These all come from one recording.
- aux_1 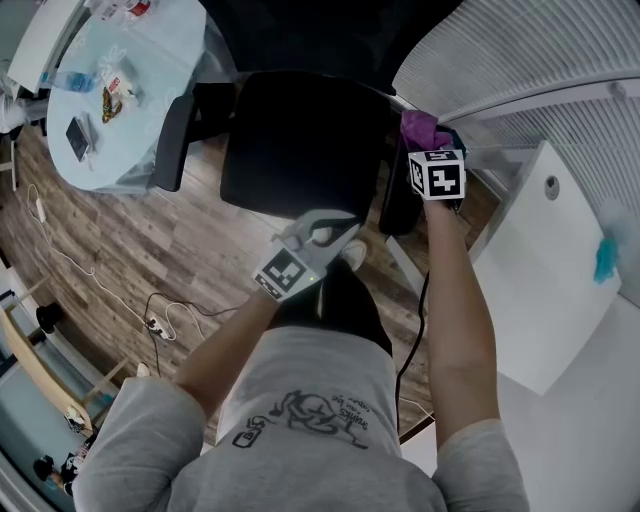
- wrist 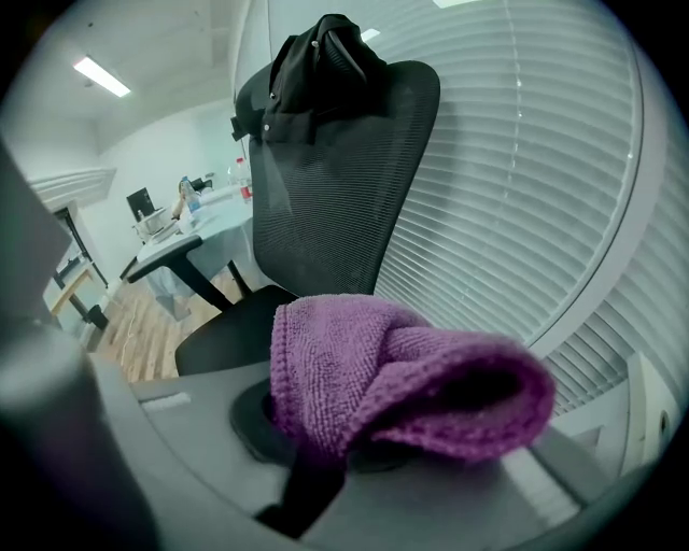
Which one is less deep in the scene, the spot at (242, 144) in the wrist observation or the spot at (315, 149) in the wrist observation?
Pretty sure it's the spot at (315, 149) in the wrist observation.

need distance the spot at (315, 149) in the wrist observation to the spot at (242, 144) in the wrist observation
My estimate is 381.3 centimeters.

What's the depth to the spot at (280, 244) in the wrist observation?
Roughly 43.3 centimeters.

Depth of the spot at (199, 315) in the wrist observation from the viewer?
110.4 centimeters, roughly.

